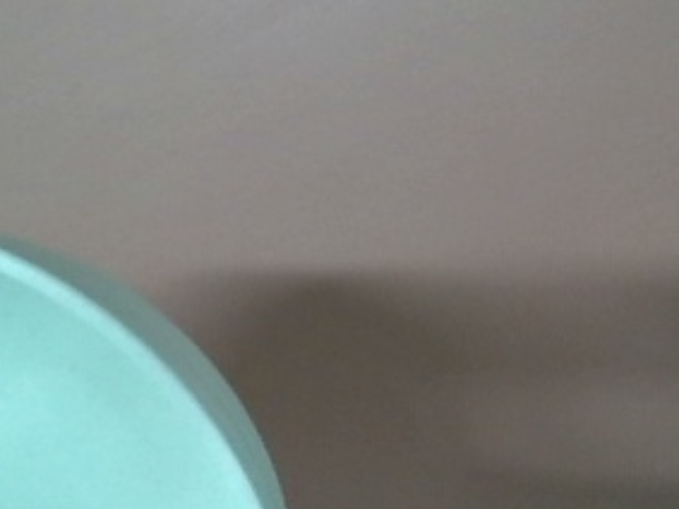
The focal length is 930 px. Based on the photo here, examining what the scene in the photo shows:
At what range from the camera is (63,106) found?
279 mm

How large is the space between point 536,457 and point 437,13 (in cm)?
13.0

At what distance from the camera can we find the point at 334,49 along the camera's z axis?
26.2 centimetres

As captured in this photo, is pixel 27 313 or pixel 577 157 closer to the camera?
pixel 27 313

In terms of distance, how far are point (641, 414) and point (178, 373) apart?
0.17 meters

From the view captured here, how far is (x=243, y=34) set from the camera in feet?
0.87

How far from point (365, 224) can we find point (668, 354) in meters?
0.09

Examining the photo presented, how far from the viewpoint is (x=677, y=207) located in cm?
25.0

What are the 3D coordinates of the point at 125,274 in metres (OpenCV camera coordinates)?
(-0.065, 0.006, 0.284)

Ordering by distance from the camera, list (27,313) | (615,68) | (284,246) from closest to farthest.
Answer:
1. (27,313)
2. (615,68)
3. (284,246)

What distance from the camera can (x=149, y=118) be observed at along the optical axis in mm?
275

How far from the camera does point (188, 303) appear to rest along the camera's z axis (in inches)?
11.09

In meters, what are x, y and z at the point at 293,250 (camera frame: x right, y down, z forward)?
(-0.013, -0.001, 0.273)

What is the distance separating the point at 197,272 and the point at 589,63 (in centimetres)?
12.7

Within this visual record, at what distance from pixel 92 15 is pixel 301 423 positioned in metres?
0.14

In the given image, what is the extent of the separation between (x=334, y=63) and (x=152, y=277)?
0.08 meters

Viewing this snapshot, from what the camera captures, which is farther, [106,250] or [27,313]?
[106,250]

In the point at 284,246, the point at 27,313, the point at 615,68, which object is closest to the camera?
the point at 27,313

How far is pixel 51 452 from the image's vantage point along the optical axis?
0.590 feet

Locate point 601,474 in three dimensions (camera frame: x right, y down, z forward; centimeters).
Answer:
(7.6, 6.4, 26.6)

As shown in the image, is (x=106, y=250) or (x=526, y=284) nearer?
(x=526, y=284)

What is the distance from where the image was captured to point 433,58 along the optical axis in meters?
0.26

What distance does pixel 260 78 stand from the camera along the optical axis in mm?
267
